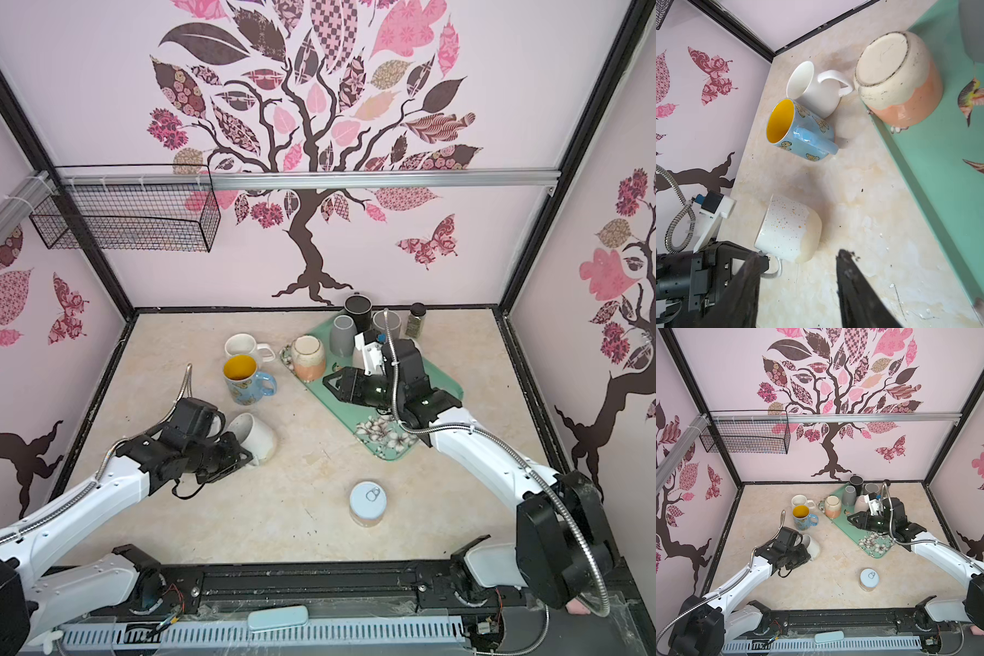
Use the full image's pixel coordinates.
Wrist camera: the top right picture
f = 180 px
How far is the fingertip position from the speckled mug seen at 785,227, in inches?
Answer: The fingertips are 7.6in from the speckled mug seen at 785,227.
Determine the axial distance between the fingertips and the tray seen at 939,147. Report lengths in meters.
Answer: Roughly 0.150m.
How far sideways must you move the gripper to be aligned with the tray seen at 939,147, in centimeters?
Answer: 18.6cm to the right, roughly.
